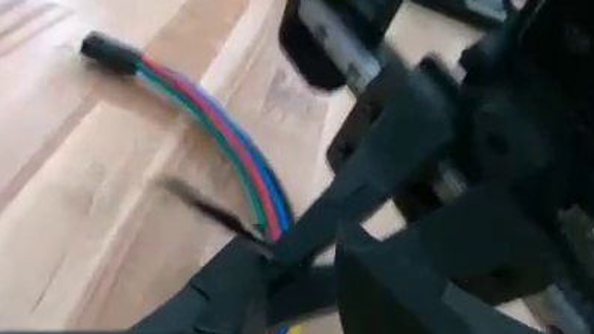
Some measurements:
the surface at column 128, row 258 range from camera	20.9 centimeters
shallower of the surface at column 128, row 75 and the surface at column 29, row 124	The surface at column 29, row 124
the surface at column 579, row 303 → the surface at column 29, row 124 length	24.5 centimeters
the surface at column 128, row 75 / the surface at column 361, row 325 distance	25.1 centimeters
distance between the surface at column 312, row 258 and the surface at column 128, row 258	11.0 centimeters
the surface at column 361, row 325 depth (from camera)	8.8 centimeters
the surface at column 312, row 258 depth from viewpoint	13.3 centimeters
